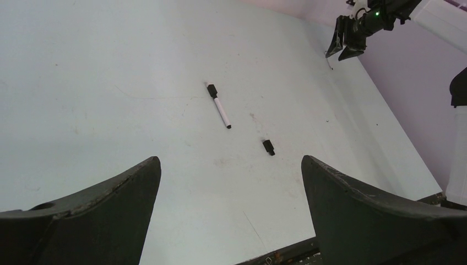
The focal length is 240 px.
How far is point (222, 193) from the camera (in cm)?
40.3
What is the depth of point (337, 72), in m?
0.796
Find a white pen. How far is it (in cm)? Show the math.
Location: (211, 88)
Endpoints: (209, 84), (228, 129)
Size in the image = sqrt((228 - 209)^2 + (129 - 84)^2) = 49 px
True size: about 10.4 cm
Distance from the camera = focal length * true size / size in the image = 240 * 10.4 / 49 = 50.9 cm
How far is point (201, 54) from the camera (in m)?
0.552
